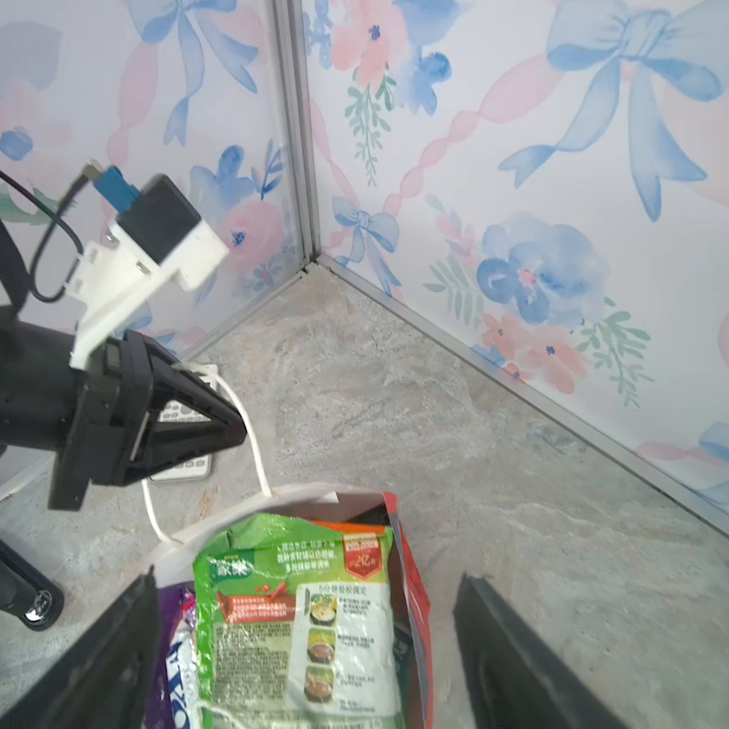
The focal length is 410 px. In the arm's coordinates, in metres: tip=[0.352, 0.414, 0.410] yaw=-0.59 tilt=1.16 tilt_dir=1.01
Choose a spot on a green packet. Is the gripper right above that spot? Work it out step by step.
Green packet: at (293, 629)
Going straight down, the gripper lands at: (329, 671)
Gap right in the image ≈ -0.020 m
Gap up in the image ≈ 0.019 m
Image right, in the arm's axes = (cos(yaw), sin(yaw)) = (cos(-0.59), sin(-0.59)) = (0.831, -0.556)
Image up, in the arm's axes = (-sin(yaw), cos(yaw)) = (0.556, 0.831)
Move = gap right × image right + gap up × image up = -0.020 × (0.831, -0.556) + 0.019 × (0.556, 0.831) = (-0.006, 0.027) m
New position = tip + move = (0.352, 0.414) + (-0.006, 0.027) = (0.346, 0.441) m
Length of the move = √((-0.006)² + 0.027²) = 0.028 m
Lined up (within 0.02 m)? 0.028 ≥ 0.02, so no
